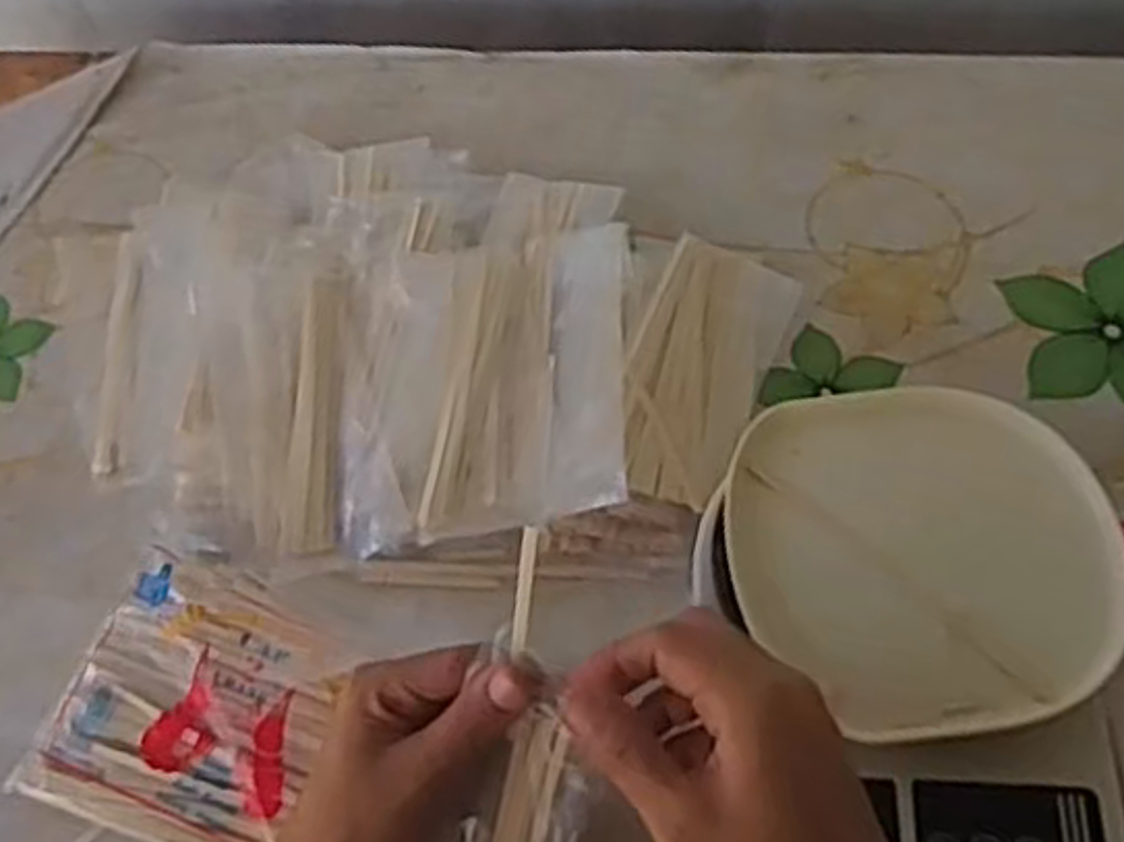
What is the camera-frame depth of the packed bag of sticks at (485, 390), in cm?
60.1
